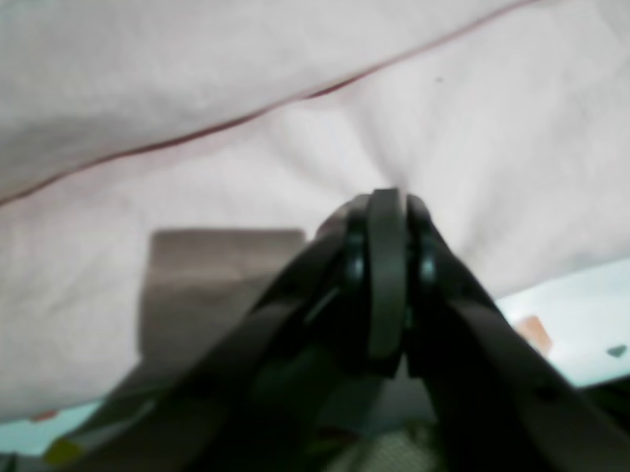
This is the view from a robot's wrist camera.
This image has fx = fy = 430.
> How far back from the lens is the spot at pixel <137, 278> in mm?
141 mm.
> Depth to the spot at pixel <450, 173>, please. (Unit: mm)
126 mm.
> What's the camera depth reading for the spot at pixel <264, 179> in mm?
138 mm.
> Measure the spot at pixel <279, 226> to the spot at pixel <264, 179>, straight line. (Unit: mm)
16 mm.
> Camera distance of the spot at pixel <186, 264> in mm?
139 mm.
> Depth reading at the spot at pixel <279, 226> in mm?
135 mm.
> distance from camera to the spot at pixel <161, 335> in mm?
135 mm.
